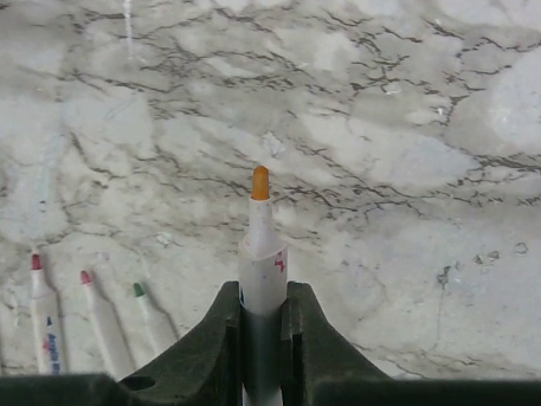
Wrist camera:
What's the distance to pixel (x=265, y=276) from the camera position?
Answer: I'd say 11.7 centimetres.
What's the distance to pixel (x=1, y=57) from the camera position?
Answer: I'd say 21.5 centimetres.
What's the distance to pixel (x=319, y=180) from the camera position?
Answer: I'd say 20.9 centimetres.
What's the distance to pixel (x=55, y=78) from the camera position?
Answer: I'd say 21.4 centimetres.
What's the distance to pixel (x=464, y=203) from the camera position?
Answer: I'd say 20.3 centimetres.
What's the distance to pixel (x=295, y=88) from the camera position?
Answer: I'd say 20.2 centimetres.
